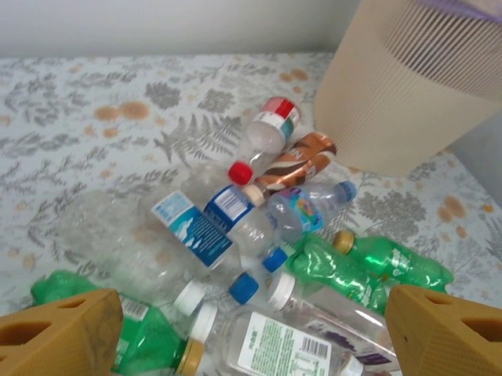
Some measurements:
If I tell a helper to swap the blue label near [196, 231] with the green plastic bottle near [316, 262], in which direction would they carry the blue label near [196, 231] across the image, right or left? right
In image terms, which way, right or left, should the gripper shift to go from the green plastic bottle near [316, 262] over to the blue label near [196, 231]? left
